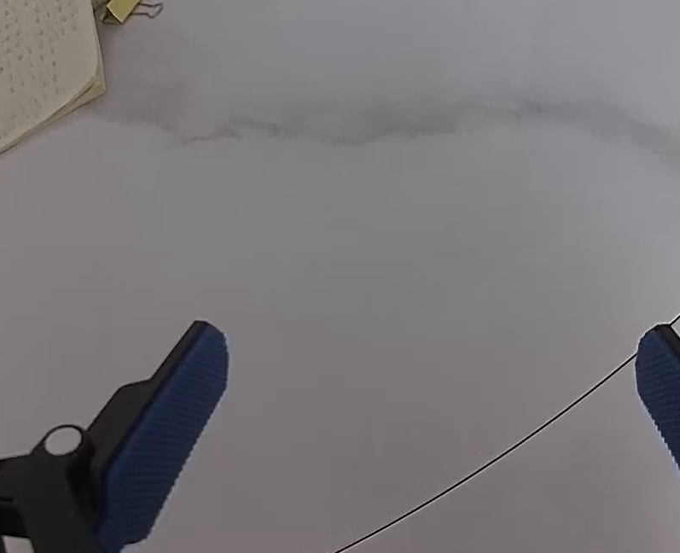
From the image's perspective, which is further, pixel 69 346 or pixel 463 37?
pixel 463 37

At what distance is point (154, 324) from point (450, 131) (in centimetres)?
24.4

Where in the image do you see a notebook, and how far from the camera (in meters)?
(2, 73), 0.426 meters

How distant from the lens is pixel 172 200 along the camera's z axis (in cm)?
36.8

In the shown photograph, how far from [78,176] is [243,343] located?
0.686 feet

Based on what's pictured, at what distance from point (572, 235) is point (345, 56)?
224 millimetres

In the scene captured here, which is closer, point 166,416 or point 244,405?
point 166,416

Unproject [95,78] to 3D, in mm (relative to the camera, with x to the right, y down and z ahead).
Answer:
(-225, -164, 408)

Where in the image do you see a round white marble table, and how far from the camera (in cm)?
[441,167], 34.4 cm

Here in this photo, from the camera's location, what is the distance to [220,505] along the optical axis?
29.1 centimetres

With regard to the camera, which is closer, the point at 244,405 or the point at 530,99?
the point at 244,405

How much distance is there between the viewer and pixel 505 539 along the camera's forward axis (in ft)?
0.849

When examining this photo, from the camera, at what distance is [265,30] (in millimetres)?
417

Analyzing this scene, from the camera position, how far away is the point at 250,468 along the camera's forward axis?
296 mm

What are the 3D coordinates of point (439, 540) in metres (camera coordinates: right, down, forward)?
(0.049, 0.150, 0.265)

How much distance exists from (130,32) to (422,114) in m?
0.310

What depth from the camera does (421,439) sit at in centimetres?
28.7

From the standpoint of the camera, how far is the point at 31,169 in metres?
0.407

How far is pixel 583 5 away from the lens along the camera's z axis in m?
0.380
